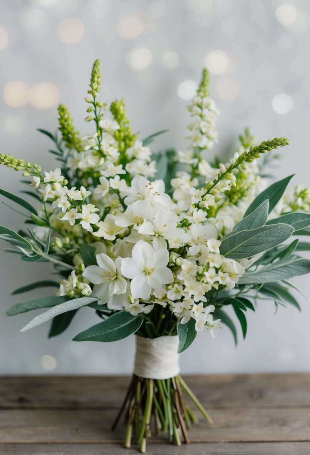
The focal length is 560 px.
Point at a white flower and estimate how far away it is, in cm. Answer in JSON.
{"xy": [146, 269], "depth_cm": 60.8}
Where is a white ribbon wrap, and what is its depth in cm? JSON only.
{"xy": [156, 357], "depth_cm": 70.0}
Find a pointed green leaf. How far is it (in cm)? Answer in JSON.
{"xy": [112, 328], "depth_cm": 64.0}
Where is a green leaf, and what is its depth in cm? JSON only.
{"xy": [57, 311], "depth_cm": 60.2}
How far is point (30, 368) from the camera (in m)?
0.85
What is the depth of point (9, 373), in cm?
85.1
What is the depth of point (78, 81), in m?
0.80
